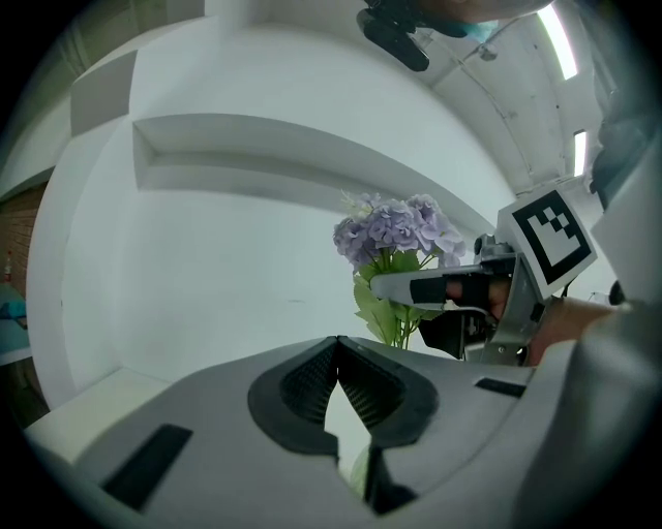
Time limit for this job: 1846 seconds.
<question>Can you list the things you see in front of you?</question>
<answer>I see purple flowers with green leaves, a second hand-held gripper with a black-and-white square marker, white walls and ceiling lights.</answer>
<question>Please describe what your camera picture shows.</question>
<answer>A fisheye view over a gripper's dark jaws shows a bunch of purple flowers beside another hand-held gripper in a white-walled room.</answer>
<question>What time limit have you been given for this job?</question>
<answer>1846 seconds</answer>
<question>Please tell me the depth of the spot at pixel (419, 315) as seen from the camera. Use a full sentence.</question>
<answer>The distance between the camera and the spot at pixel (419, 315) comes out to 135 mm.</answer>
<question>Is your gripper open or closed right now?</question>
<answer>Closed, tips together</answer>
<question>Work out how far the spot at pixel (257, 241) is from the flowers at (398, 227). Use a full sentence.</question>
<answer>The direct distance between the spot at pixel (257, 241) and the flowers at (398, 227) works out to 308 mm.</answer>
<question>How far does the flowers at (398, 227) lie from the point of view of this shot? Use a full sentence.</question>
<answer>The scene depth at the flowers at (398, 227) is 134 mm.</answer>
